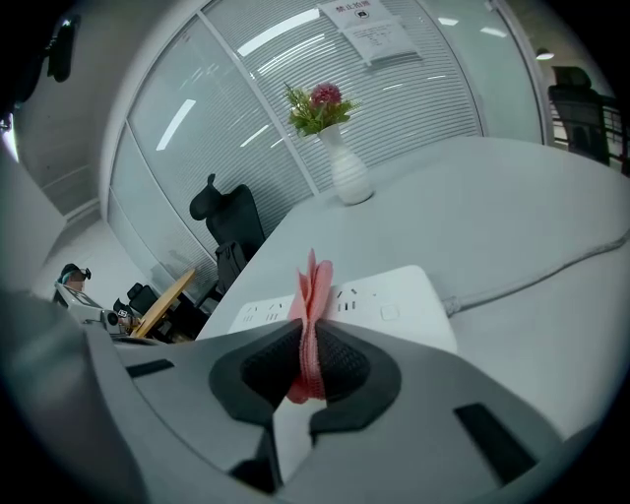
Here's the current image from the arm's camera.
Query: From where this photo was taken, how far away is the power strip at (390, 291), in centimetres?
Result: 10.8 centimetres
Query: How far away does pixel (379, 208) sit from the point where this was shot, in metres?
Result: 0.301 metres
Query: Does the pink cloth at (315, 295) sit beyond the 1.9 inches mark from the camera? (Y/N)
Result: Y
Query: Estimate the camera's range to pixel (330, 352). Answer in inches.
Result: 3.1 inches
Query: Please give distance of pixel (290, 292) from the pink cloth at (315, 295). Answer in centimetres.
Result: 12.4 centimetres
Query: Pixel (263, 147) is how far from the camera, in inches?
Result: 28.3 inches
